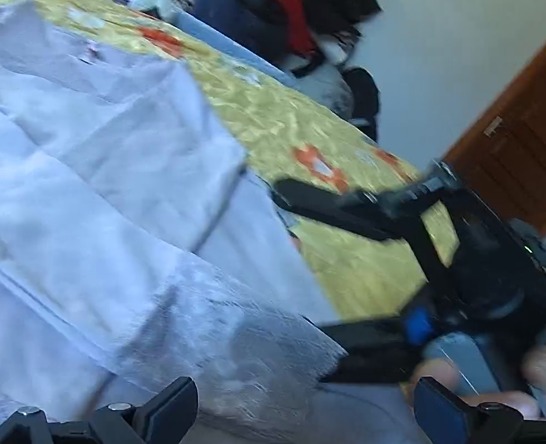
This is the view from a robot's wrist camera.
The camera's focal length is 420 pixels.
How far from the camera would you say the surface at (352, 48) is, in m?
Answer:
2.105 m
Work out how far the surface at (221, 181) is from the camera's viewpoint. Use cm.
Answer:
33.9 cm
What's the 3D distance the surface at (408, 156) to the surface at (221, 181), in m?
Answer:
2.238 m
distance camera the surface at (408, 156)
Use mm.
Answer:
2380 mm
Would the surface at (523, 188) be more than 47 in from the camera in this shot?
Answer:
yes
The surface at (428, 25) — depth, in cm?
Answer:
205.3 cm
